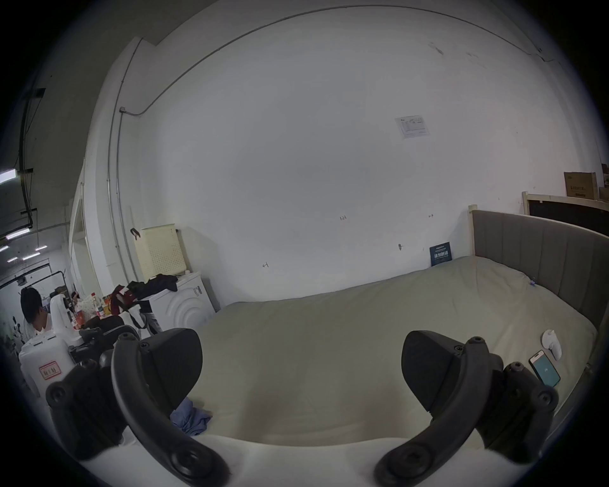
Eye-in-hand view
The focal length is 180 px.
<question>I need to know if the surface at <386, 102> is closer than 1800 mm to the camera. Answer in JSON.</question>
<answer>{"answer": true}</answer>
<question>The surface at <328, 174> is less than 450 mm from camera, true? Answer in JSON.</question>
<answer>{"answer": false}</answer>
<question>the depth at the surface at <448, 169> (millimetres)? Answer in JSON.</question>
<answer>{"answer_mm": 935}</answer>
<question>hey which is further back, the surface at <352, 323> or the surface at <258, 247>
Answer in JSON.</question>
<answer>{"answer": "surface at <258, 247>"}</answer>
